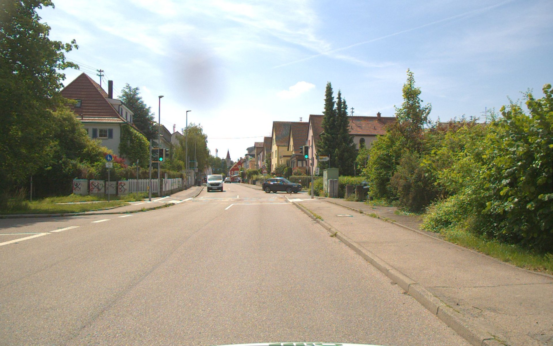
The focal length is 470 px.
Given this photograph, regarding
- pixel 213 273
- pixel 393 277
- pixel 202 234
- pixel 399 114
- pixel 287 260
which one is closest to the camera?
pixel 393 277

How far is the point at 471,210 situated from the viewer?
9912 millimetres

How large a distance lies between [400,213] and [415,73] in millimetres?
12517

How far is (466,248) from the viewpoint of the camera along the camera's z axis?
878cm

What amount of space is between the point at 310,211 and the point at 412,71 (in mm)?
10767

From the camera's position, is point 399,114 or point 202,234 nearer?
point 202,234

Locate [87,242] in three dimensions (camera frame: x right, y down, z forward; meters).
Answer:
(-4.51, 1.61, 10.82)

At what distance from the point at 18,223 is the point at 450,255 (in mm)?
13864

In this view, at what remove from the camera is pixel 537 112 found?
8588 millimetres

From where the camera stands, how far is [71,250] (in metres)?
9.61

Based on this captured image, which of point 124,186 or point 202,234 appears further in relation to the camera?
point 124,186

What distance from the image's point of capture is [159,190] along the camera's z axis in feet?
126

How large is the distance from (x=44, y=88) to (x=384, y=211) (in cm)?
1771

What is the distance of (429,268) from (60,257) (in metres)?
6.79

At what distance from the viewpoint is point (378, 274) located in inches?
279

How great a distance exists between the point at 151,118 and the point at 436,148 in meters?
55.5

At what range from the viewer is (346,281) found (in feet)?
21.9

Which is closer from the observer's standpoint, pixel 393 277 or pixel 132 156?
pixel 393 277

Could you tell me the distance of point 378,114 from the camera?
75612 mm

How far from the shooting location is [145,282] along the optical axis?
21.9 feet

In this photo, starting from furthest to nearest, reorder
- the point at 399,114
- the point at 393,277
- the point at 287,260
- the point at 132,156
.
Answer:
the point at 132,156 > the point at 399,114 > the point at 287,260 > the point at 393,277

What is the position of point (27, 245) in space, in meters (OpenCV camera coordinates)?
(-5.69, 1.60, 10.45)

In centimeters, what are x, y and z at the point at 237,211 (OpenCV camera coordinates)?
(-206, 185, 2200)
